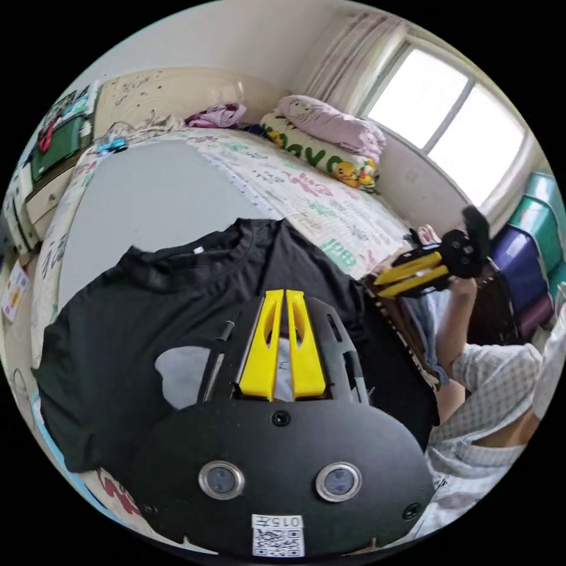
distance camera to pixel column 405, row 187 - 99.1 cm
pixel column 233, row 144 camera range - 65.6 cm
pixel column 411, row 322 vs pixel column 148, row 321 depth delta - 13.4 cm
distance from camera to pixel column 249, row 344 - 7.8 cm
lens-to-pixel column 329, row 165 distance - 79.5 cm
